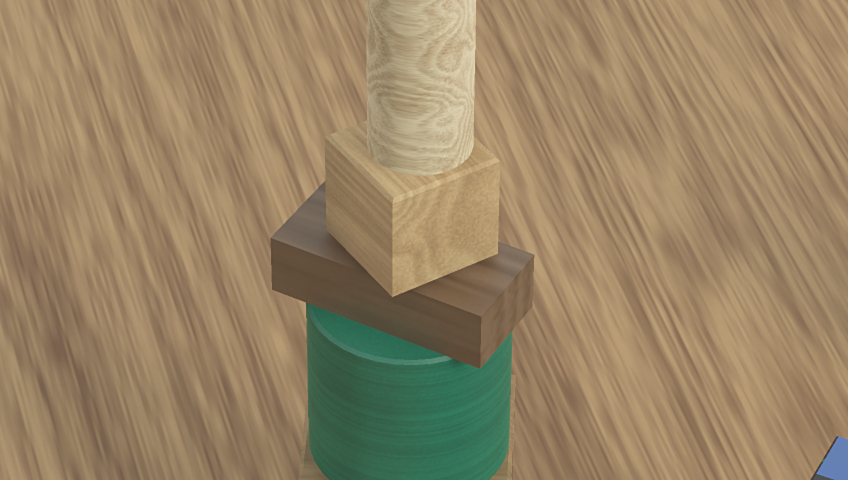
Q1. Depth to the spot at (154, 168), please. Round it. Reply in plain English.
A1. It's 1.16m away.

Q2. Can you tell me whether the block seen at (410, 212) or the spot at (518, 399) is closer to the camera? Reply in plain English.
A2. The block seen at (410, 212) is closer.

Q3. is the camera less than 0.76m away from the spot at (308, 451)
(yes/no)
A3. No.

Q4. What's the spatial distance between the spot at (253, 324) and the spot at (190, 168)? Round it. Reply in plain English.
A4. It comes to 0.09m.

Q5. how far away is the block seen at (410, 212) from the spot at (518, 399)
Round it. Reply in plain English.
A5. approx 0.20m

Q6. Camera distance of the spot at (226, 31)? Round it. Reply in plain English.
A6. Its depth is about 1.22m.

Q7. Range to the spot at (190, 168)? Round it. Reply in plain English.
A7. Roughly 1.16m from the viewpoint.

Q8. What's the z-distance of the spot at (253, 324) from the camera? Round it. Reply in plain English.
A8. Looks like 1.10m.

